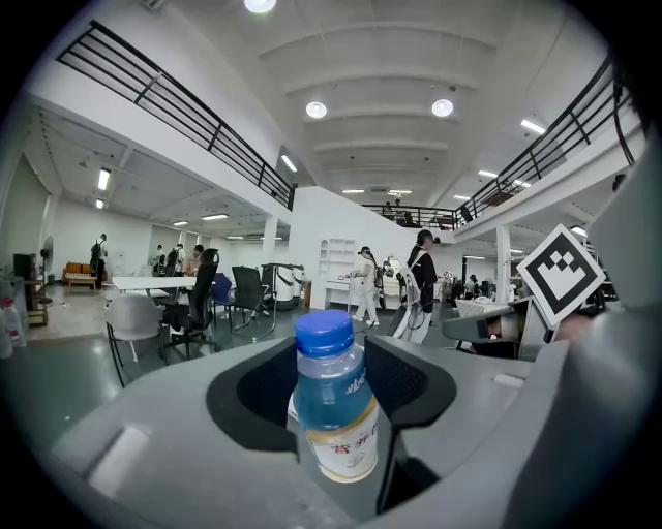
What's the depth of the point at x=298, y=238 in this frame? Use feet.
15.7 feet
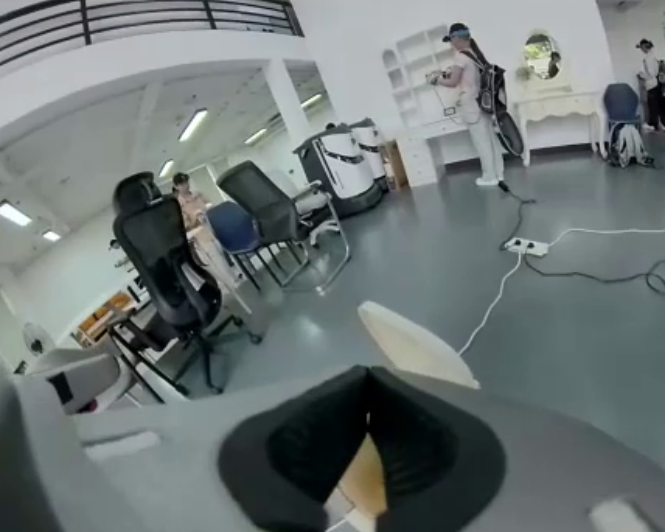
What's the depth of the point at x=378, y=52 in this frame? Use feet.
8.1 feet
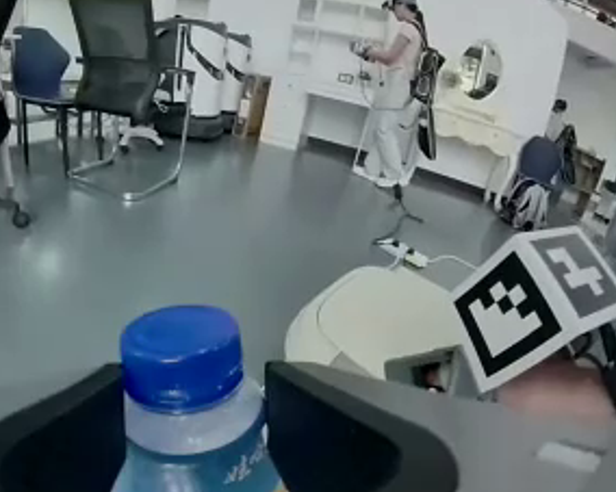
What's the depth of the point at x=87, y=209 in this frame? Use feet.
4.0 feet
